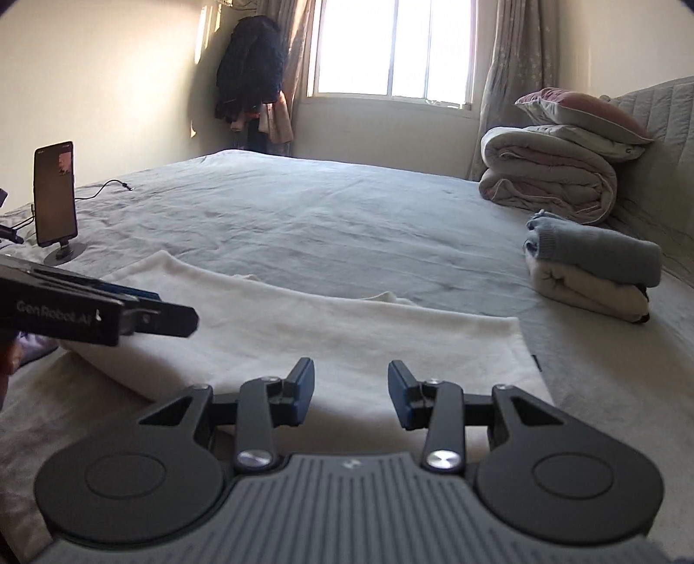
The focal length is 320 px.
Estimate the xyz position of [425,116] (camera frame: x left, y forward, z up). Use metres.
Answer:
(-0.598, 2.238, 1.345)

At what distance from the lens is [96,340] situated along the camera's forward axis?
0.359 feet

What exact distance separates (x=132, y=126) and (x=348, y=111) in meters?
1.675

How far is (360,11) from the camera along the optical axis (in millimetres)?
2023

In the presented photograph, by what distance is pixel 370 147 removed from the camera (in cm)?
244.2

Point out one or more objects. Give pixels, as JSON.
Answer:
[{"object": "phone", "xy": [55, 195]}]

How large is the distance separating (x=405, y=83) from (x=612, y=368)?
2710 millimetres

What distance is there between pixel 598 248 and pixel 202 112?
2691mm

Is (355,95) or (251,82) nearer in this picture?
(251,82)

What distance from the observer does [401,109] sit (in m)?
2.266

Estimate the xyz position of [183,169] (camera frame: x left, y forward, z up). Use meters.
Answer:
(0.698, 1.161, 0.495)

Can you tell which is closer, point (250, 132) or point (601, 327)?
point (601, 327)

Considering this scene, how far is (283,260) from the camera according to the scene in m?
0.387

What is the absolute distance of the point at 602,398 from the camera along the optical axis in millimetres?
188

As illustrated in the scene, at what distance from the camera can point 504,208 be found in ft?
2.847

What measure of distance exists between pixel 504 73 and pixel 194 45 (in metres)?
2.330

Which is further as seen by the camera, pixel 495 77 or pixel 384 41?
pixel 384 41

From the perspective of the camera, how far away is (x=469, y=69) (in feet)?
6.543
